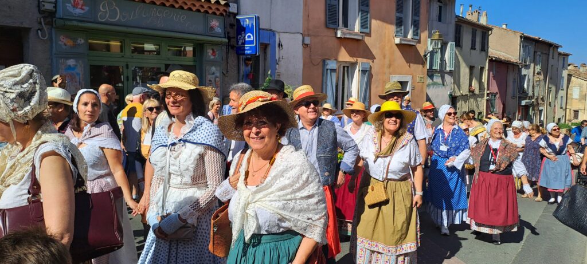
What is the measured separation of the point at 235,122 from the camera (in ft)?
9.87

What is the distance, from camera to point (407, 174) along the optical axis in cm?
475

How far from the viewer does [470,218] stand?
22.1ft

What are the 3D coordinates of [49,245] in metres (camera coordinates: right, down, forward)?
(-0.84, 0.39, 1.57)

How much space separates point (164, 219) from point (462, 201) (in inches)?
197

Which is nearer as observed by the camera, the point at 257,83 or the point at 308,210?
the point at 308,210

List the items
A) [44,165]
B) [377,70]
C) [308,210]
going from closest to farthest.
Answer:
[44,165]
[308,210]
[377,70]

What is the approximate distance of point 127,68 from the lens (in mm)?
9734

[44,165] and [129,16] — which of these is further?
[129,16]

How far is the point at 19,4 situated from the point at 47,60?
1.01 m

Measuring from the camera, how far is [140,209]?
12.8 ft

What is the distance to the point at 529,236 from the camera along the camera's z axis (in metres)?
7.01

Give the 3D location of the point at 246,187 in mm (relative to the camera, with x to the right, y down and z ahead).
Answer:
(-290, 341, 2779)

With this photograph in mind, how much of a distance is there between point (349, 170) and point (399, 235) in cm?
81

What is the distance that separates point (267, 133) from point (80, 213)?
1.13 metres

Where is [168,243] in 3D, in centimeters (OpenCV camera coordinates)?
(-95, 84, 343)

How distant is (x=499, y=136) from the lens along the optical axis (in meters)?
6.70

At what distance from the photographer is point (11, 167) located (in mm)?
2207

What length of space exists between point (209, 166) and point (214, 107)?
4395mm

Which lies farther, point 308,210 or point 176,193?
point 176,193

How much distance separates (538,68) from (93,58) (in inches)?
1623

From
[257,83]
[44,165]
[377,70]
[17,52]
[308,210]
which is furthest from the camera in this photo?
[377,70]

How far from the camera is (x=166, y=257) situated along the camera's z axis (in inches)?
135
